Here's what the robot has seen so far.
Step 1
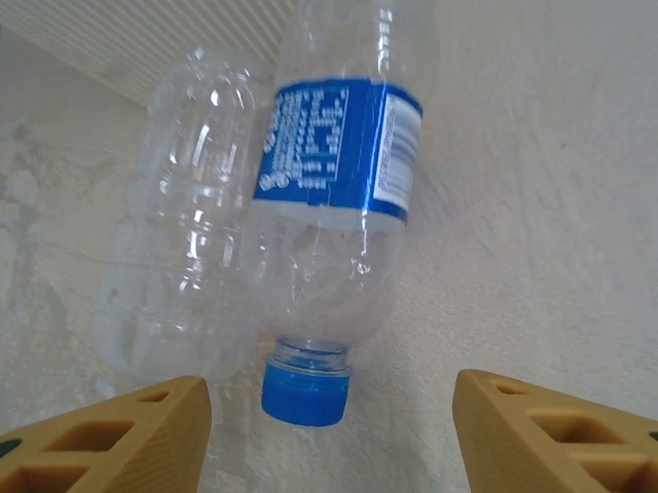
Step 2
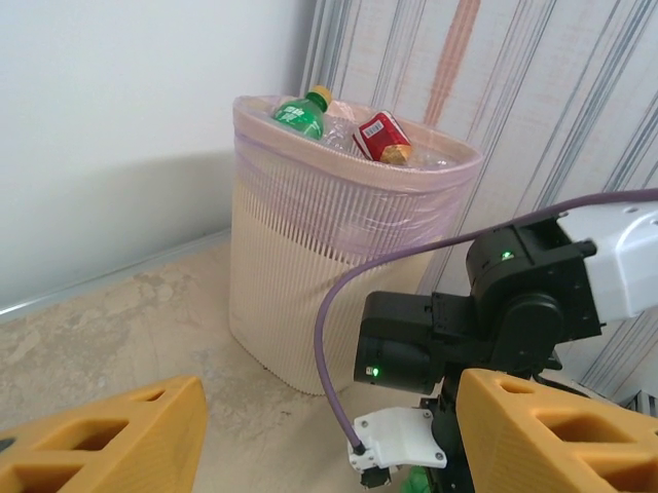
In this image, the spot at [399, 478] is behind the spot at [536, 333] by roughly 7.3 inches.
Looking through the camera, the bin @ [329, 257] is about 14.9 inches away.
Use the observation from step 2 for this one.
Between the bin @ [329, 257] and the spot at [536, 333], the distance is 7.6 inches.
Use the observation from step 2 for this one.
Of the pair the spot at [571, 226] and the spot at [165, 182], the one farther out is the spot at [165, 182].
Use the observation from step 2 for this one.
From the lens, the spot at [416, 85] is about 27.6 inches away.
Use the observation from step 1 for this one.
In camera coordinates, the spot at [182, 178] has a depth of 5.8 inches.
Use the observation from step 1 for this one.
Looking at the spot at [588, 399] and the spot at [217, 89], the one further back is the spot at [217, 89].
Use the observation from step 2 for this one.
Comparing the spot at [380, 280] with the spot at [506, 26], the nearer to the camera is the spot at [380, 280].
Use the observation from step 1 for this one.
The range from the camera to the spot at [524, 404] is 2.8 inches.
